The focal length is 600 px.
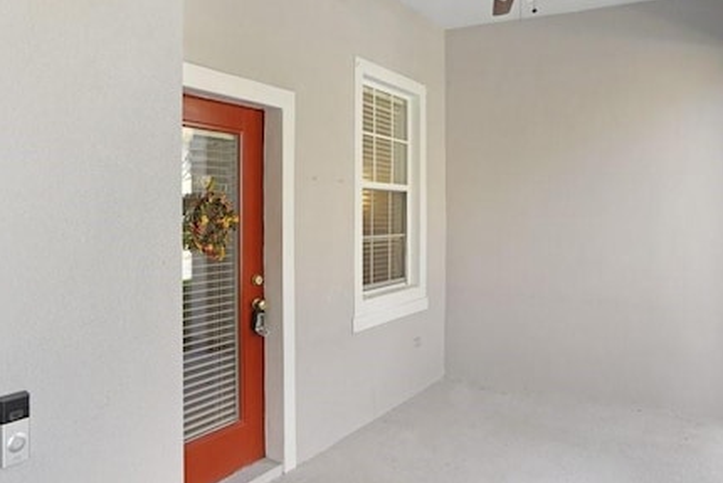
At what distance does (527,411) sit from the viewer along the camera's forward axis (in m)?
4.19

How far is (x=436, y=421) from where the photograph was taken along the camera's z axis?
4.04m

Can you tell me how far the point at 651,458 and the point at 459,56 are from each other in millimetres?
3229

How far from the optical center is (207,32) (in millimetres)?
2791

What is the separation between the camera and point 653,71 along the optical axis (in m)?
4.04

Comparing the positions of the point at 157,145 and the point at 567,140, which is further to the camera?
the point at 567,140

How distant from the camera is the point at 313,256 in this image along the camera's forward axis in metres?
3.52

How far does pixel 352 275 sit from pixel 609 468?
1.85m

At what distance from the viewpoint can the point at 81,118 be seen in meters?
1.55

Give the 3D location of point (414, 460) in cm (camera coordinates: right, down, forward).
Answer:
(31, 123, 344)

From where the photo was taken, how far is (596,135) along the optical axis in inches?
169

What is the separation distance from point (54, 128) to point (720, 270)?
4.01 m

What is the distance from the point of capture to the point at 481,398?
4.51 metres

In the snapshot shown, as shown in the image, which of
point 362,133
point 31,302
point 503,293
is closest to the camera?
point 31,302

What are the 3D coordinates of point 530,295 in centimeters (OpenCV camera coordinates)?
(132, 42, 462)

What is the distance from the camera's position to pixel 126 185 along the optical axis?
1.65 meters

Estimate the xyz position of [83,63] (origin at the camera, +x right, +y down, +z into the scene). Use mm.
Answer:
(-689, -447, 1544)

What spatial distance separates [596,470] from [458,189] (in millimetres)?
2407

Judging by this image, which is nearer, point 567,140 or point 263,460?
point 263,460

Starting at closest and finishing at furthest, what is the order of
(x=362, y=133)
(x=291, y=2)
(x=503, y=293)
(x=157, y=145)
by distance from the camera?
(x=157, y=145)
(x=291, y=2)
(x=362, y=133)
(x=503, y=293)

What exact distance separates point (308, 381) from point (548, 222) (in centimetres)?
222

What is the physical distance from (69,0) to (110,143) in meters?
0.36
